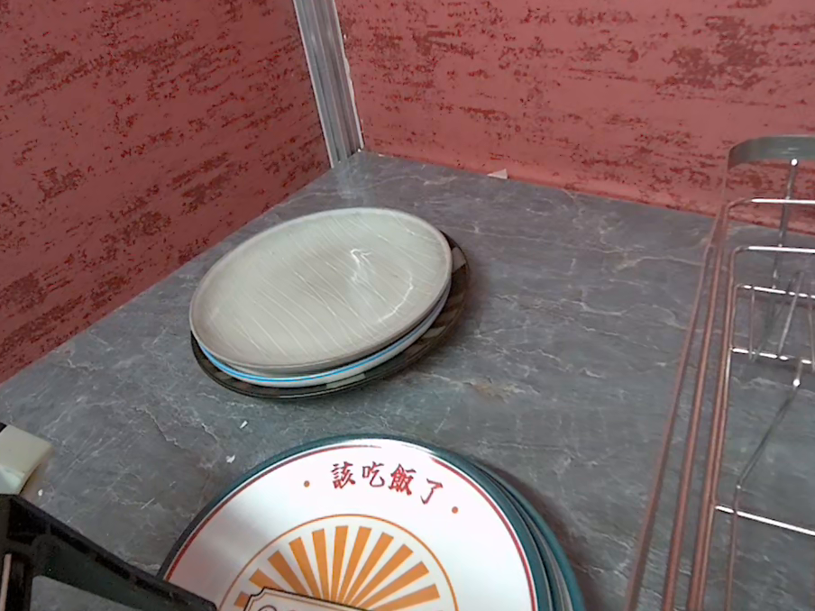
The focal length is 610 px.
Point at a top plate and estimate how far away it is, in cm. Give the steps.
Position in the image: (334, 278)
Edges: (192, 331), (449, 251)
Span in the image = √((449 − 192)² + (331 − 251)²) = 269 px
Physical span ≈ 20.3 cm
Depth = focal length × physical span ÷ span in the image = 610 × 20.3 ÷ 269 = 46.0 cm
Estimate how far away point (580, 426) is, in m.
0.367
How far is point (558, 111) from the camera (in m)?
0.585
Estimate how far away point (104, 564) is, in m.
0.199
